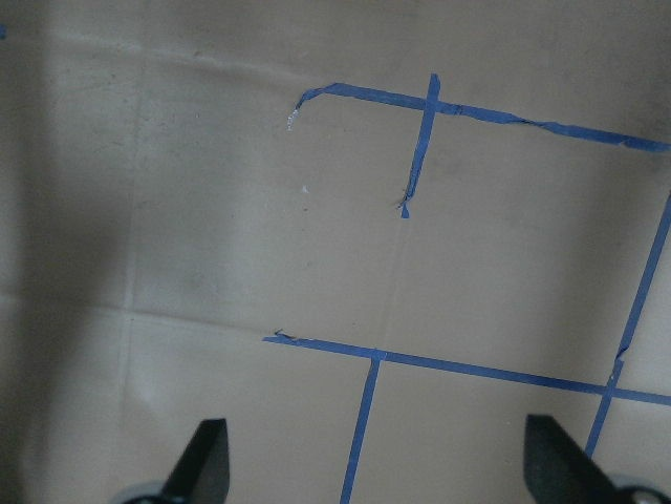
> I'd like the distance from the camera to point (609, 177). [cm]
44.2
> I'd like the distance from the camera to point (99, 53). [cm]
41.5
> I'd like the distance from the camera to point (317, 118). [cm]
42.9
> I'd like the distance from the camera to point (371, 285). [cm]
46.4
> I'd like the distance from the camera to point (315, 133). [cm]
43.2
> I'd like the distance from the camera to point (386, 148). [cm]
43.5
